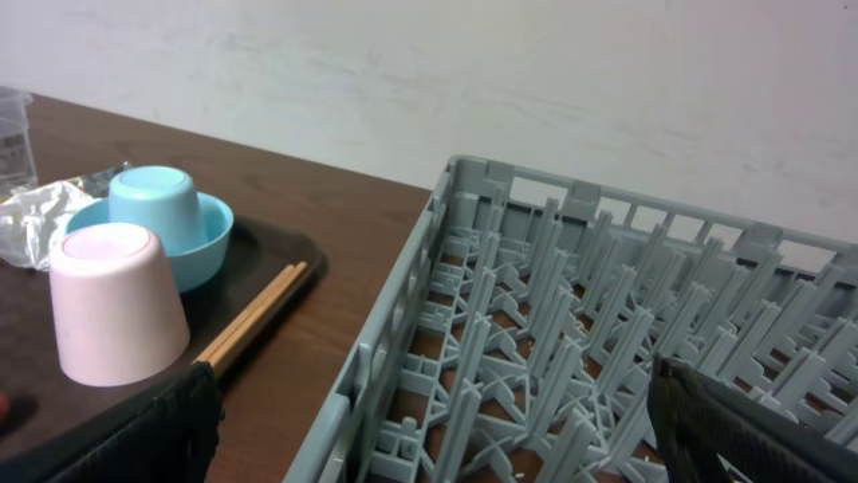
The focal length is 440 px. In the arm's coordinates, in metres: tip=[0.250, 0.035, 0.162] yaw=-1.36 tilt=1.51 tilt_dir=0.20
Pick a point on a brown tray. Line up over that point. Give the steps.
Brown tray: at (55, 403)
Where the gripper would land: below the image
Gap right in the image ≈ -0.198 m
Gap up in the image ≈ 0.111 m
Image right, in the arm's axes = (cos(yaw), sin(yaw)) = (cos(-1.36), sin(-1.36)) = (0.209, -0.978)
Image up, in the arm's axes = (-sin(yaw), cos(yaw)) = (0.978, 0.209)
Move = gap right · image right + gap up · image up = -0.198 · (0.209, -0.978) + 0.111 · (0.978, 0.209) = (0.067, 0.217) m
Target = tip + move = (0.250, 0.035) + (0.067, 0.217) = (0.317, 0.252) m
Length of the move = √(0.067² + 0.217²) = 0.227 m
Already lined up (within 0.02 m)? 0.227 ≥ 0.02, so no
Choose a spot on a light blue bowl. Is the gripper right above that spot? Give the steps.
Light blue bowl: at (195, 263)
Where the gripper would land: below the image
Gap right in the image ≈ -0.164 m
Gap up in the image ≈ 0.221 m
Image right, in the arm's axes = (cos(yaw), sin(yaw)) = (cos(-1.36), sin(-1.36)) = (0.209, -0.978)
Image up, in the arm's axes = (-sin(yaw), cos(yaw)) = (0.978, 0.209)
Move = gap right · image right + gap up · image up = -0.164 · (0.209, -0.978) + 0.221 · (0.978, 0.209) = (0.182, 0.207) m
Target = tip + move = (0.250, 0.035) + (0.182, 0.207) = (0.432, 0.242) m
Length of the move = √(0.182² + 0.207²) = 0.276 m
Lined up (within 0.02 m)? 0.276 ≥ 0.02, so no
